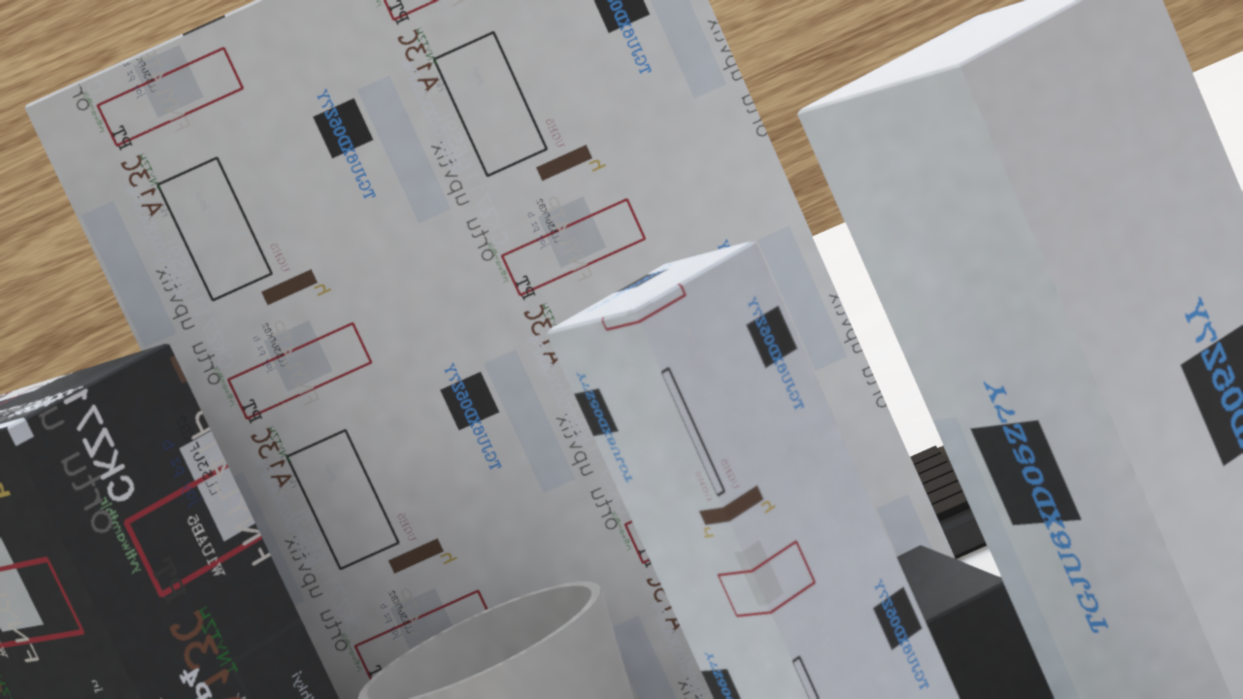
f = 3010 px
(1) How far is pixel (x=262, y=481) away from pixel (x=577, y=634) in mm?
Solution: About 132 mm
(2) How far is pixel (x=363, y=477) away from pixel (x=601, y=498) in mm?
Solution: About 77 mm
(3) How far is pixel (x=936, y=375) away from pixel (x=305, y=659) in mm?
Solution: About 227 mm
